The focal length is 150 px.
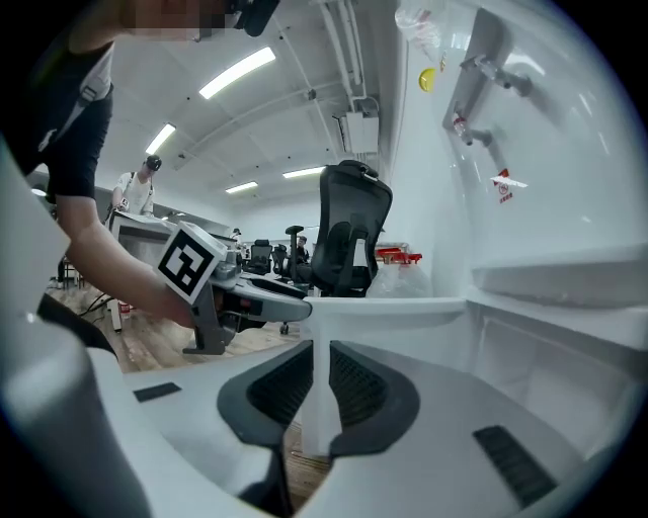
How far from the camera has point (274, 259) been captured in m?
3.726

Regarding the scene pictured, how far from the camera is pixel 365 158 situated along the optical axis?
119.31 inches

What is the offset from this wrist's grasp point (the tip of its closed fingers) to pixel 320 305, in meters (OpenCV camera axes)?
(0.002, 0.000, 0.090)

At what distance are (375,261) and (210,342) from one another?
0.934 m

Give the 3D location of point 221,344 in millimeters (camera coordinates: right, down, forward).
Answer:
(-129, 100, 158)

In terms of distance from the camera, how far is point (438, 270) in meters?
0.817

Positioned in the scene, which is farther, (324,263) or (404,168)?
(404,168)

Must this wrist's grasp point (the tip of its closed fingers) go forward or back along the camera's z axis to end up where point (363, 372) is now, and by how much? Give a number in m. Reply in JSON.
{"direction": "back", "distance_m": 0.035}

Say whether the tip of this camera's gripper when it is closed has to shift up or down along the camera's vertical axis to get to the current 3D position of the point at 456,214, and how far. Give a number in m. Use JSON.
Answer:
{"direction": "up", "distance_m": 0.300}

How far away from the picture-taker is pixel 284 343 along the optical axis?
2.678ft

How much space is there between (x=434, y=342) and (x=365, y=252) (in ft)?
2.271

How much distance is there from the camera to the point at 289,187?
464.6 centimetres

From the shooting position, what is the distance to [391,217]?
261.0 cm

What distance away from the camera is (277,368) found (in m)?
0.070

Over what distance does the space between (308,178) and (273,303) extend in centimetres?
480.6

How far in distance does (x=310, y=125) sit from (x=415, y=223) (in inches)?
115.69

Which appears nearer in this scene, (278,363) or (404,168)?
(278,363)

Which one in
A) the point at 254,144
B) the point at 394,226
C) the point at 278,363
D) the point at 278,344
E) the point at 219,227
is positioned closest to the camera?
the point at 278,363

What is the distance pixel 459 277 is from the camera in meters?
0.593

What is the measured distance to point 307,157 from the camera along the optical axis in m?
3.387

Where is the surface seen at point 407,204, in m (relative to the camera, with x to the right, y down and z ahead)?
(0.934, -0.671, 1.526)

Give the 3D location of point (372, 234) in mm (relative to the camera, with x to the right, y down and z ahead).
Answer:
(299, -190, 917)

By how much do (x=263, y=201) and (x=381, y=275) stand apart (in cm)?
560.4

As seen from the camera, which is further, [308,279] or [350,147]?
[350,147]

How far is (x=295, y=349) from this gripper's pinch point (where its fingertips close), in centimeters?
1.8

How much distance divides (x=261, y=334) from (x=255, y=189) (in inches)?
201.41

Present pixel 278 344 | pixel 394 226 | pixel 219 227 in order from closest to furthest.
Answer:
1. pixel 278 344
2. pixel 394 226
3. pixel 219 227
